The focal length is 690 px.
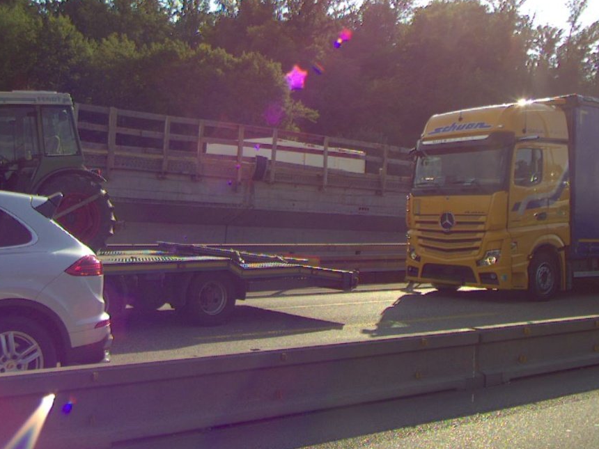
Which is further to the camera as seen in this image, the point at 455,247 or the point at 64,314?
the point at 455,247

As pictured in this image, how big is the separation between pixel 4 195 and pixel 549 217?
39.3 feet

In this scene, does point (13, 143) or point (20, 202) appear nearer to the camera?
point (20, 202)

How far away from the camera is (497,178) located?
540 inches

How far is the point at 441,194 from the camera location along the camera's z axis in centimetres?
1442

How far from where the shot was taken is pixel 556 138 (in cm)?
1485

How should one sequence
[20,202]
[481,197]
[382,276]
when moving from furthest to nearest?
[382,276] → [481,197] → [20,202]

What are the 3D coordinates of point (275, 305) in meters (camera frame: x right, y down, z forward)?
(-0.42, 1.26, 11.15)

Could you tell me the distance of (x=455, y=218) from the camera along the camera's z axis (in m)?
14.1

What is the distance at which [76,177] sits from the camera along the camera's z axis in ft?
28.1

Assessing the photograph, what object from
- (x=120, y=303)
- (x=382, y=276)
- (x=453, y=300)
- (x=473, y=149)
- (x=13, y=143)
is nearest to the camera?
(x=120, y=303)

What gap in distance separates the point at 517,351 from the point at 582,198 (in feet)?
30.5

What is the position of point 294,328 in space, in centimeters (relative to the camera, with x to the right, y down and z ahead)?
(-9, 133, 918)

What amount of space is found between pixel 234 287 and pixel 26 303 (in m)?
4.72

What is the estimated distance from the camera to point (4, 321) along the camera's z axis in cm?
481

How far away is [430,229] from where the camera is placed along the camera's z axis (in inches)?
575

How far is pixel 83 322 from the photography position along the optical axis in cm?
543

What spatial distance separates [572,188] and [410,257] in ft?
11.5

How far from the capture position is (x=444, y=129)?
14.6 m

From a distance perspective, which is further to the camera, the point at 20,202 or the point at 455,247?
the point at 455,247

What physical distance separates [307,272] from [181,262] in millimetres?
2244

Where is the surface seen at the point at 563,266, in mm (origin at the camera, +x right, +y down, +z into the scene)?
(5353, 820, 15159)

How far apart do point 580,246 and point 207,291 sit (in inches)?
362
